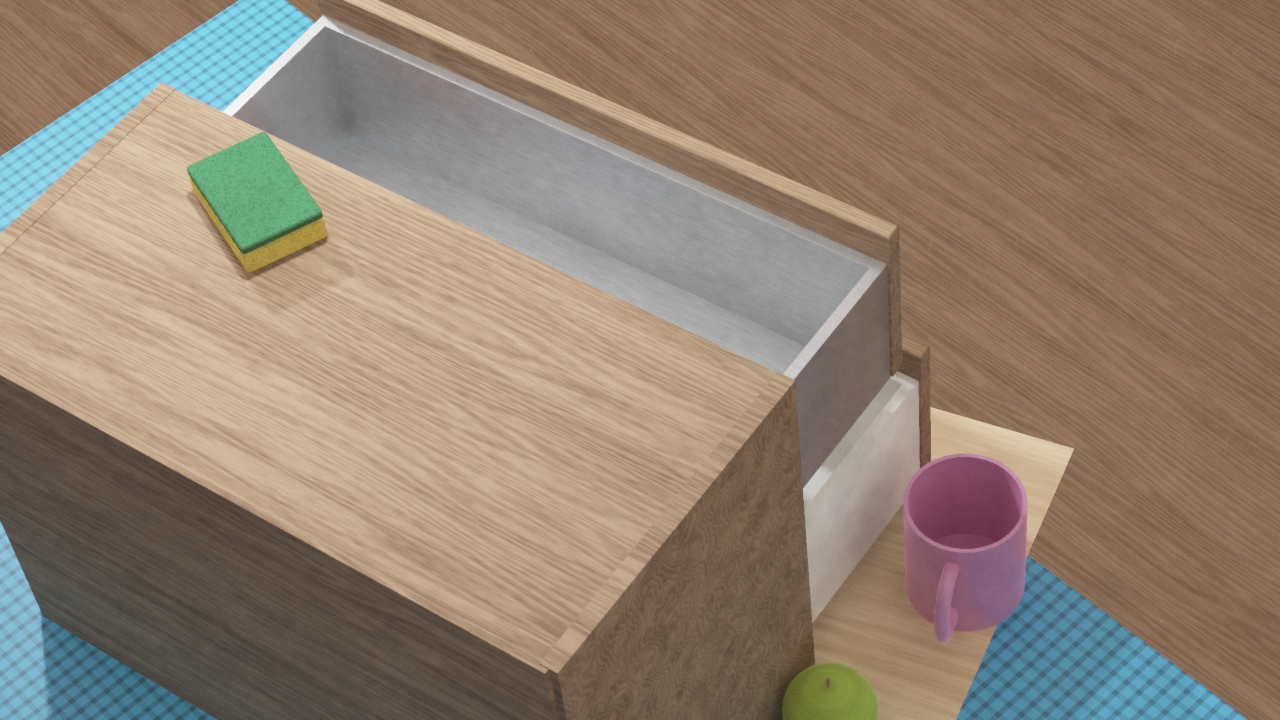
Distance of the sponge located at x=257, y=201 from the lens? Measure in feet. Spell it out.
six feet
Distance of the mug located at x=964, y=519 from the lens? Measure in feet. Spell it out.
six feet
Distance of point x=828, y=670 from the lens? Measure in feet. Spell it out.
six feet
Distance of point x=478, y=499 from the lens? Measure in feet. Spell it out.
five feet
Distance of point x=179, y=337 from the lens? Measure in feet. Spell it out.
six feet
